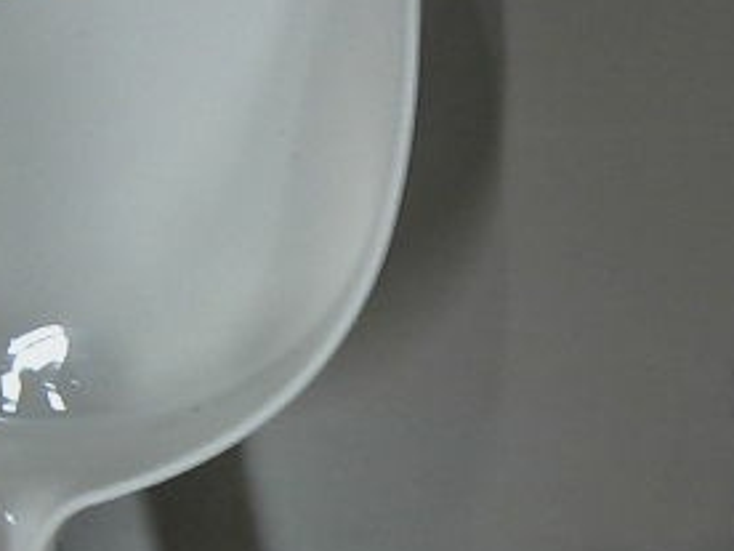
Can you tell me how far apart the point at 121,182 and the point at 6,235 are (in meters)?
0.038

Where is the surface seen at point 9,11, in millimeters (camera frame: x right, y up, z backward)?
(-101, 75, -375)

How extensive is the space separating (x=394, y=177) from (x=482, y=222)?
4.6 centimetres

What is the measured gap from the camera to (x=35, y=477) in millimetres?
326

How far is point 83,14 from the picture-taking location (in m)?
0.372

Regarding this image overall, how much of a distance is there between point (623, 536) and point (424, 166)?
125mm

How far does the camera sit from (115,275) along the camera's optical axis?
37.6cm

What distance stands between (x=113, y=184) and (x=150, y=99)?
0.089ft

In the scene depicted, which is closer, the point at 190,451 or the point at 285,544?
the point at 190,451

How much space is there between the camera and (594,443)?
36.0cm

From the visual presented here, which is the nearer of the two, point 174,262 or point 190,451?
point 190,451

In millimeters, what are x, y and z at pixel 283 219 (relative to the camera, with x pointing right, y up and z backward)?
(-24, 16, -367)

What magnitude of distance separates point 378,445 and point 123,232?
97mm

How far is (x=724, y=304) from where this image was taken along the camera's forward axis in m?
0.353

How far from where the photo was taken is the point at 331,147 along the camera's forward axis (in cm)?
36.2

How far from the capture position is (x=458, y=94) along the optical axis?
36.1cm

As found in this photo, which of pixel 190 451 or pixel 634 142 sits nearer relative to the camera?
pixel 190 451

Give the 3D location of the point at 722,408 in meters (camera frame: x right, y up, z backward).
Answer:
(0.105, -0.039, -0.354)

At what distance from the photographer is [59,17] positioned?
374mm

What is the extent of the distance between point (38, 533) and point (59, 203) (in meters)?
0.106

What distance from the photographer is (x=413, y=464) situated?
368mm
